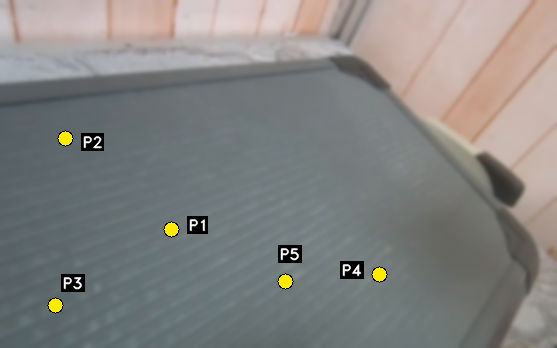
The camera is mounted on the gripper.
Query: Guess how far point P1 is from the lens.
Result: Around 14.3cm.
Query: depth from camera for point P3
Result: Around 11.4cm.
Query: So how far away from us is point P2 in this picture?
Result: Around 15.5cm.
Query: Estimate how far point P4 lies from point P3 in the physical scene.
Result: Around 11.7cm.
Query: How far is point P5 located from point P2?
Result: Around 9.4cm.
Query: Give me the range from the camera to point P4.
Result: Around 16.2cm.
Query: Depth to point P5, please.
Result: Around 14.3cm.
